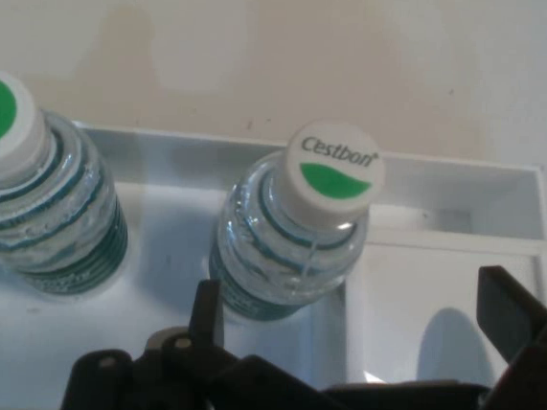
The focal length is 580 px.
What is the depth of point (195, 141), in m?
0.301
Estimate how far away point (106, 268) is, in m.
0.289
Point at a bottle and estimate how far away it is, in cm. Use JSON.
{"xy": [33, 197], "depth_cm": 19.4}
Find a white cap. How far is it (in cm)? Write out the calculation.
Pixel: (330, 171)
Endpoints: (304, 226), (354, 126)
Size in the image = sqrt((354 - 304)^2 + (226 - 126)^2) = 112 px
True size: about 3.5 cm
Distance = focal length * true size / size in the image = 580 * 3.5 / 112 = 18.1 cm
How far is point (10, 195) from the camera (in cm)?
18.8
